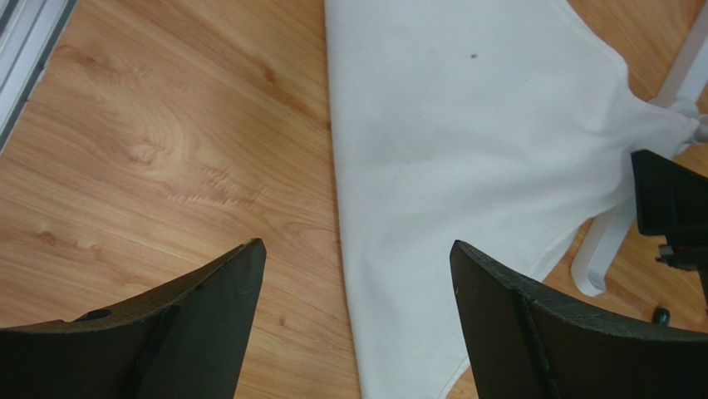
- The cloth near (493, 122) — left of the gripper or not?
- No.
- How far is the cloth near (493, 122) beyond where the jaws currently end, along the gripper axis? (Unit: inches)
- Close to 6.8 inches.
